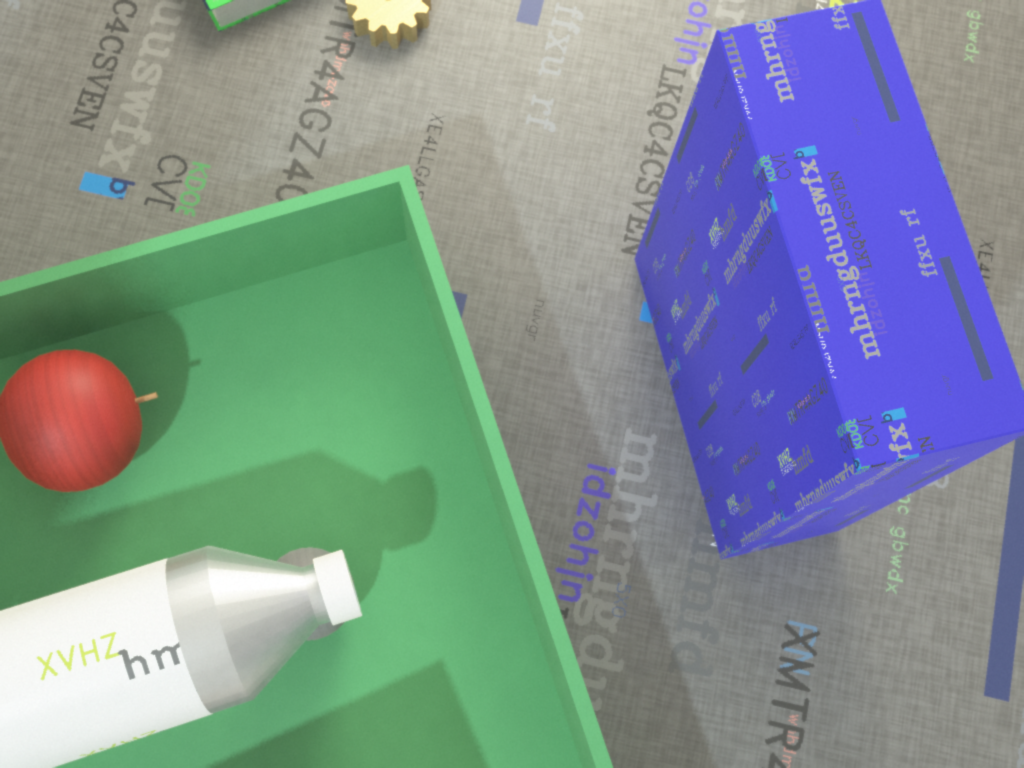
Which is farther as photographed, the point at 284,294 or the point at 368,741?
the point at 284,294

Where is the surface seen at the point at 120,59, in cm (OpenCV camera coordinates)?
(-21.4, -17.8, 66.3)

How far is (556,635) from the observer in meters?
0.514

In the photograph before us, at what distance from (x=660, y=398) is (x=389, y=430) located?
13.9cm

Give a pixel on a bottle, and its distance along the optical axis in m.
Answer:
(155,648), 0.484 m

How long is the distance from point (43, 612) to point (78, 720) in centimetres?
4.6

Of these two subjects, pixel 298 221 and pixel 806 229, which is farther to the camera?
pixel 298 221

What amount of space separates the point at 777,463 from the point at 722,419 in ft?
0.224

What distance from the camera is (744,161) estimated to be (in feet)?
1.414

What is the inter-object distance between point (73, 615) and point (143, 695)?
4.3 centimetres

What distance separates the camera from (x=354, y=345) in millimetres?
621

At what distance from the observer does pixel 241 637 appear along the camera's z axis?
1.614 ft

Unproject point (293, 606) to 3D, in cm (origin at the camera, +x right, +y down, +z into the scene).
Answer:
(-9.2, 9.3, 50.8)

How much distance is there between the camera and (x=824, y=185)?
0.414 m

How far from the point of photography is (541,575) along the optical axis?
521mm

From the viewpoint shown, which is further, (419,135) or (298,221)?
(419,135)

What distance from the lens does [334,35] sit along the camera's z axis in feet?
2.204

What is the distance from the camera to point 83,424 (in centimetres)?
54.2
